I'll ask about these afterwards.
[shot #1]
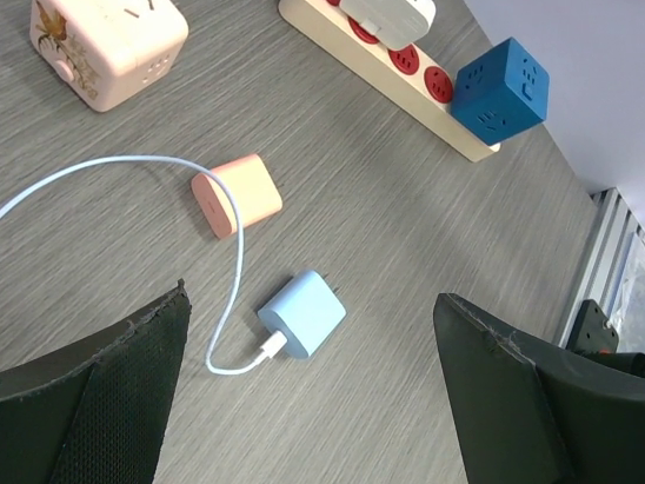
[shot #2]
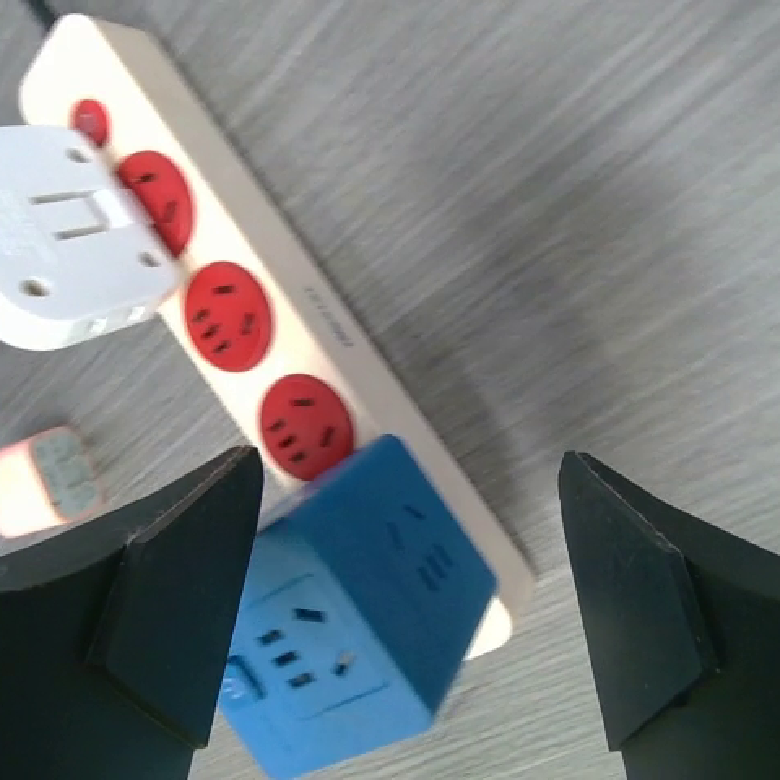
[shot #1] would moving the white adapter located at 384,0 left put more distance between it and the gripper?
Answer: Nope
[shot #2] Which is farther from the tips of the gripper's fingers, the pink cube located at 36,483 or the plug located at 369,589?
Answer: The pink cube
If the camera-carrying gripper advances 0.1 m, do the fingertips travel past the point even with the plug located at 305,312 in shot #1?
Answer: Yep
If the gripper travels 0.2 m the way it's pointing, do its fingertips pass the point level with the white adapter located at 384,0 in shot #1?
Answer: Nope
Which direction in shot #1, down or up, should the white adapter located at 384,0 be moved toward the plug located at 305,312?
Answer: Down
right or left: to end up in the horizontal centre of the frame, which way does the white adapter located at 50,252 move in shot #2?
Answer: Right
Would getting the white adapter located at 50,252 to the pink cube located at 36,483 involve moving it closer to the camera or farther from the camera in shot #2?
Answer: Farther
